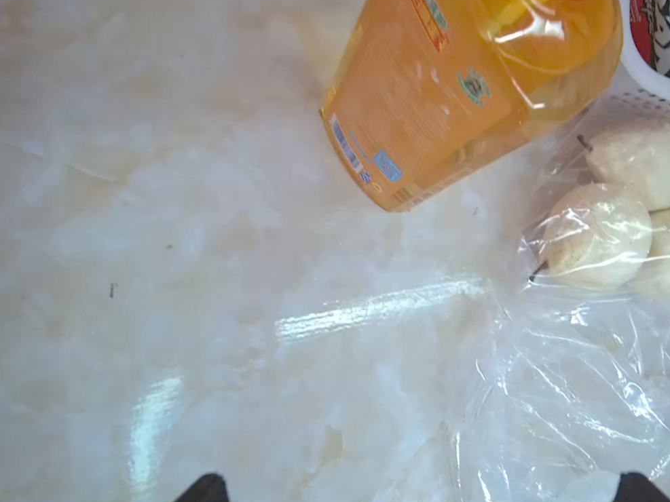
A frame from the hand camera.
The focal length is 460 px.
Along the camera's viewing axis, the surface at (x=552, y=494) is 32.6 centimetres out.
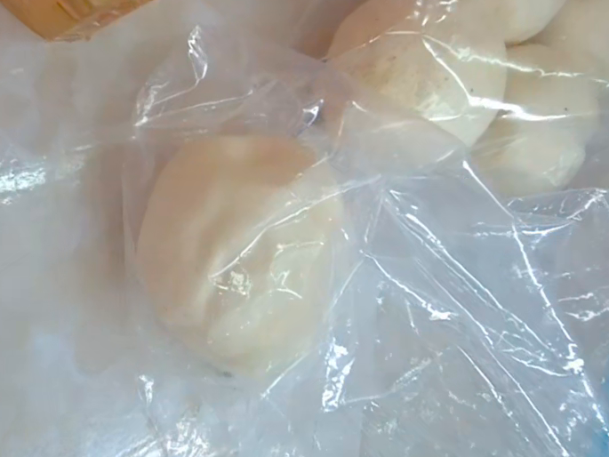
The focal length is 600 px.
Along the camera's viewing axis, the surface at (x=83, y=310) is 21.7 centimetres out.
